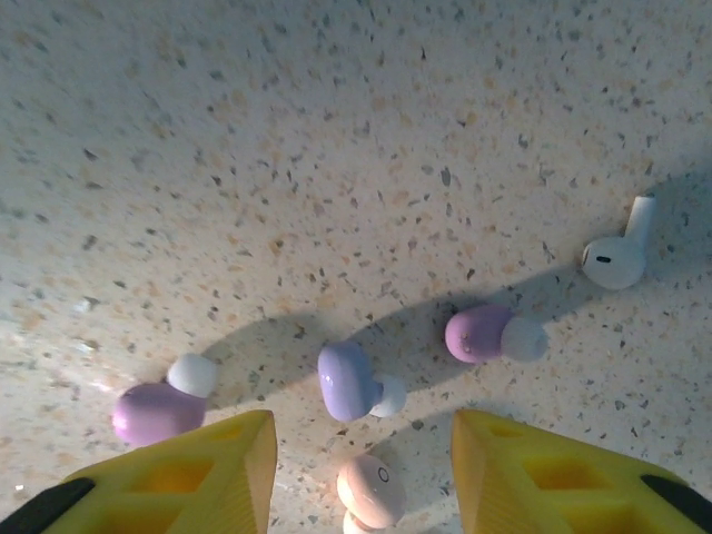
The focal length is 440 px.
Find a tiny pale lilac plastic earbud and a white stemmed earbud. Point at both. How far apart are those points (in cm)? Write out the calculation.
Tiny pale lilac plastic earbud: at (354, 394), depth ≈ 11.2 cm
White stemmed earbud: at (614, 260), depth ≈ 12.7 cm
Difference in the image plane ≈ 8.4 cm
Depth difference = 12.7 - 11.2 = 1.5 cm
Distance = √(difference in the image plane² + depth difference²) = √(8.4² + 1.5²) = 8.5 cm
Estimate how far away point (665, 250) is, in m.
0.142
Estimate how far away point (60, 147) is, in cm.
10.7
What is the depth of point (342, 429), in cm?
12.8
